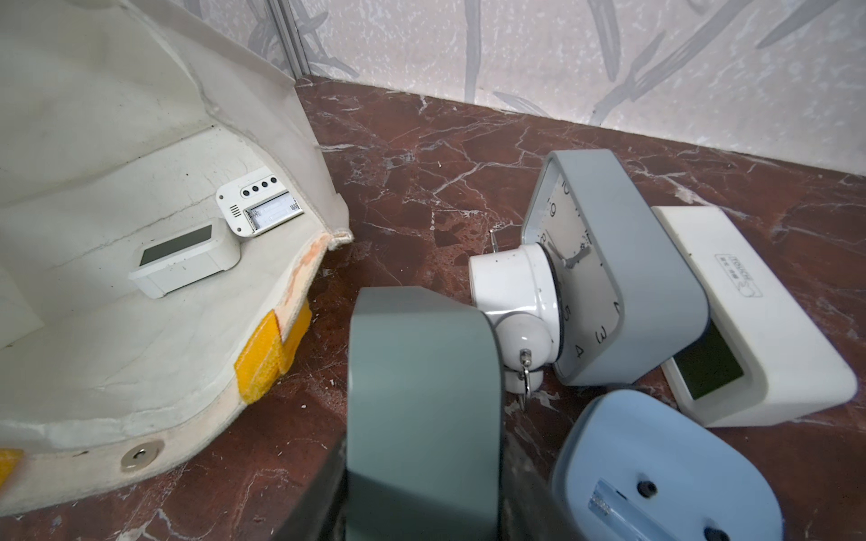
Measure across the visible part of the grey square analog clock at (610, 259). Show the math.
True size ≈ 14.5 cm
Edge pixels: (582, 150), (641, 375)
Size in pixels = √((641 − 582)² + (375 − 150)²) = 233 px
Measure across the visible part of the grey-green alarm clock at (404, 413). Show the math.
True size ≈ 3.7 cm
Edge pixels: (347, 412), (500, 416)
Size in pixels = √((500 − 347)² + (416 − 412)²) = 153 px
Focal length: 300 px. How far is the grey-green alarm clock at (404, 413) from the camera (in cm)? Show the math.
Depth = focal length × true size ÷ size in pixels = 300 × 3.7 ÷ 153 = 7.3 cm
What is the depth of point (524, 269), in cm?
19.5
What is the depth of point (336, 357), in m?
0.255
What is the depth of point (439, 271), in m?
0.299
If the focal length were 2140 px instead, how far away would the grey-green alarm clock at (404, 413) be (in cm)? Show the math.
Depth = focal length × true size ÷ size in pixels = 2140 × 3.7 ÷ 153 = 51.8 cm
